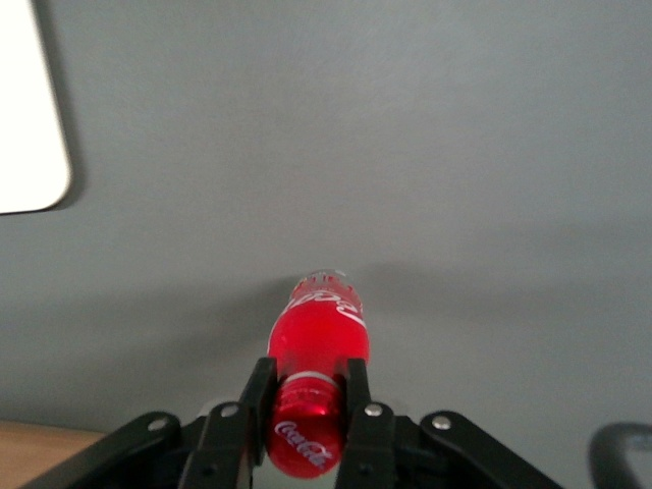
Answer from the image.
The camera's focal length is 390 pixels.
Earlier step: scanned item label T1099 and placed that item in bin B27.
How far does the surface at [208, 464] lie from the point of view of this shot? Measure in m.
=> 0.083 m.
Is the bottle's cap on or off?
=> The cap is on the bottle.
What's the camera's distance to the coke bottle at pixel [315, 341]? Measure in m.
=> 0.158 m.
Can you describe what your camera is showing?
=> A red Coca-Cola bottle is between the black fingers of my gripper, over a plain grey surface, with part of a white object at the top left and a bit of light brown at the bottom left.
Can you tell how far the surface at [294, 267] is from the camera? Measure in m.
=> 0.392 m.
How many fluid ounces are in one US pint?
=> There are 16 US fluid ounces in one US pint.
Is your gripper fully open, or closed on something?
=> Closed on a bottle.
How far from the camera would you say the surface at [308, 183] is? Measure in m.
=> 0.376 m.
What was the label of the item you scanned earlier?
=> The scanned item's label was T1099.
